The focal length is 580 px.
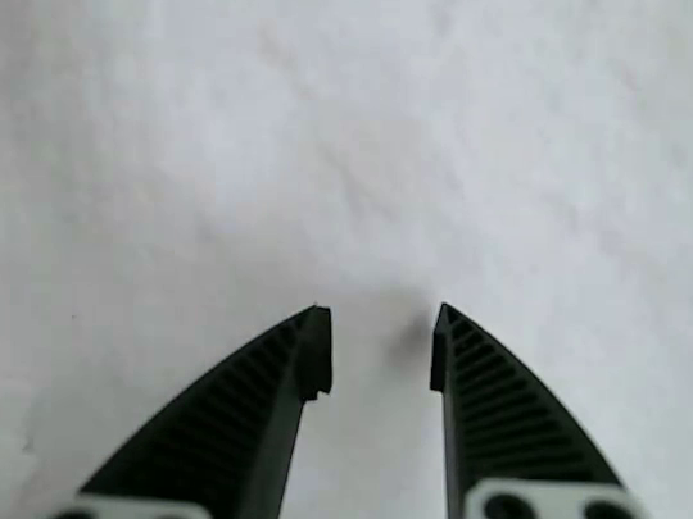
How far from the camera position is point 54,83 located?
133 millimetres

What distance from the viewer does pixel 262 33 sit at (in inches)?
4.91

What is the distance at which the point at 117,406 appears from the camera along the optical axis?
0.465 ft

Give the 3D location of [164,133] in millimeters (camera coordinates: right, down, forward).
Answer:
(-41, -28, 131)

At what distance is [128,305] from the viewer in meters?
0.14

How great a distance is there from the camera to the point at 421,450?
5.22 inches

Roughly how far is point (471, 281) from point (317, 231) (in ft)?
0.12

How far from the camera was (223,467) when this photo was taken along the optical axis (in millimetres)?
86

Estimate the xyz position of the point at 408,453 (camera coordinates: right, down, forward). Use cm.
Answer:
(1.4, 4.4, 13.3)

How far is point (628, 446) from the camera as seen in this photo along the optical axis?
0.13m

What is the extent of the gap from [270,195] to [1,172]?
0.07m

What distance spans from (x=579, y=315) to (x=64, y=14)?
13.1 cm

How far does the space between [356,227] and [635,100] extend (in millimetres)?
63

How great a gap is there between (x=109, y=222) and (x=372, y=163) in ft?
0.21

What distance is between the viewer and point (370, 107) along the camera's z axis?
0.12 m

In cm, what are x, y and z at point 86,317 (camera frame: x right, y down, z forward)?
(-6.2, 1.4, 14.0)

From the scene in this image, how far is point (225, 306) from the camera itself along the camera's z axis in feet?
0.44
